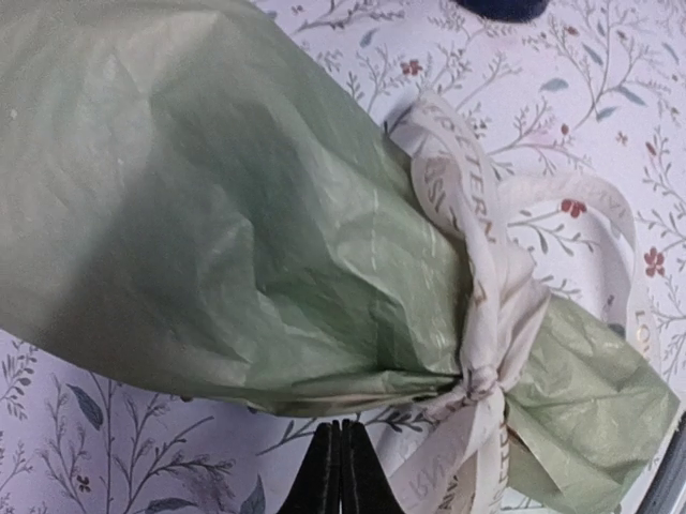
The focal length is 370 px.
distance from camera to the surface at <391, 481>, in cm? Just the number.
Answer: 13.0
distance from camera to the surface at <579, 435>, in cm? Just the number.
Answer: 10.9
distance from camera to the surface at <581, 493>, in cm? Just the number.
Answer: 9.3
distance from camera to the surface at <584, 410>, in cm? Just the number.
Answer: 10.9
